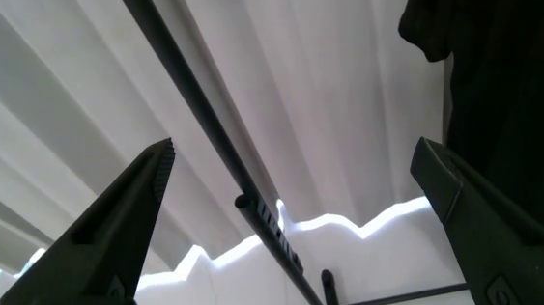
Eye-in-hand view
- How far do you reckon the surface at column 328, row 240 is from the surface at column 376, row 175, in cm? Tell me briefly.
- roughly 29.0cm
- Depth of the surface at column 364, row 263 from the viewer, in cm? Tell me briefly.
- Around 103.5cm.
- Between the surface at column 223, row 293 and the surface at column 403, row 291, which is nearer the lens? Tell me briefly.
- Pretty sure it's the surface at column 403, row 291.
- The surface at column 418, row 205 — depth, in cm? Tell me briefly.
- The camera is 109.4cm from the surface at column 418, row 205.
- Tell me the distance between the camera and the surface at column 328, row 240. Answer in cm. Tell me briefly.
- About 111.9cm.
